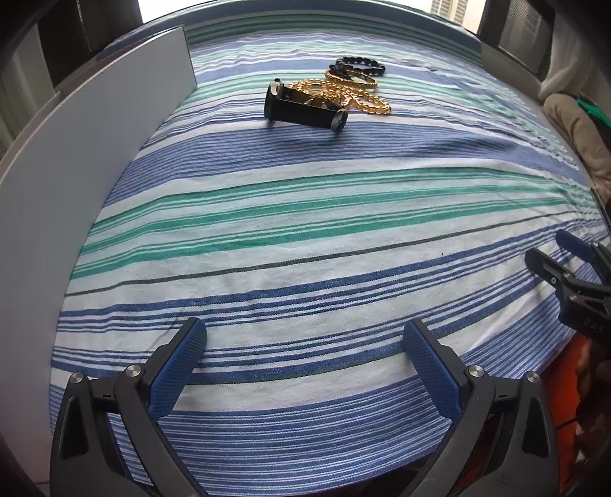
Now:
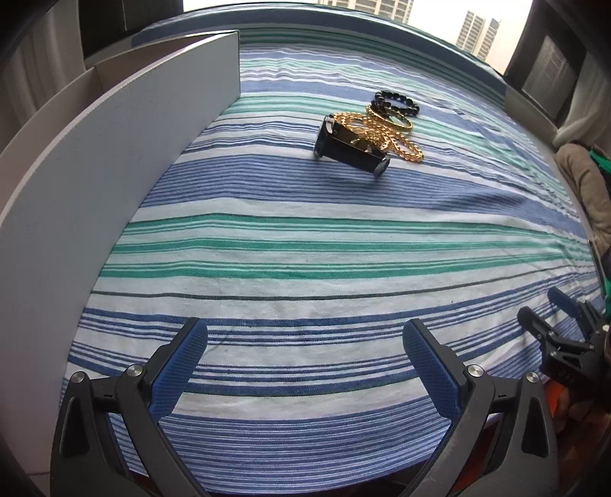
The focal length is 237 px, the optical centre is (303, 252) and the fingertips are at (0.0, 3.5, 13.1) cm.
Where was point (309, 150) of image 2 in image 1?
[263, 120]
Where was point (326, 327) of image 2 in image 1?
[283, 297]
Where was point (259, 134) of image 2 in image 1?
[212, 115]
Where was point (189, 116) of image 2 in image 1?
[142, 110]
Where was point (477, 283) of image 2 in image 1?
[471, 230]
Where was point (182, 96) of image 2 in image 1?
[132, 95]
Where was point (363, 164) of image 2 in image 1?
[320, 121]
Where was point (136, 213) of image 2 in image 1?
[100, 214]
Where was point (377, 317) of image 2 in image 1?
[346, 281]
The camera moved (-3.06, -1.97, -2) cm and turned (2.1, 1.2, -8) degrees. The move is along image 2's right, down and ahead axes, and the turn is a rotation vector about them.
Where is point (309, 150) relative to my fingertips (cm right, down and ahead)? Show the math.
Match in image 1: (263, 120)
Lens distortion: too large to triangulate
Depth by eye ≈ 21.4 cm
Right of the camera ≈ 0.6 cm
Down from the camera ≈ -9.8 cm
Offset = (right, down, depth) − fingertips = (0.6, -9.8, 21.4) − (0.0, 3.5, 13.1) = (0.6, -13.3, 8.3) cm
Would the fingertips close on that exact spot? no
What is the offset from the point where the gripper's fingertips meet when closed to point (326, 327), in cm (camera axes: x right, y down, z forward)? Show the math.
Match in image 1: (283, 297)
Lens distortion: small
With the camera's turn undone = (283, 297) rotated by (-2.1, -1.2, 8) degrees = (271, 303)
Shift in x = 271 − 326 = -55 px
Pixels from centre = 271 − 303 = -32 px
Depth = (focal length × move right − pixels from centre × move ahead) / shift = (237 × (-3.06) − (-32) × (-2)) / (-55) = (-725.22 − 64) / (-55) = -789.22 / (-55) = 14.3 cm
Right of the camera ≈ 1.4 cm
Down from the camera ≈ 4.7 cm
Offset = (right, down, depth) − fingertips = (1.4, 4.7, 14.3) − (0.0, 3.5, 13.1) = (1.4, 1.2, 1.2) cm
Would the fingertips close on that exact spot? maybe
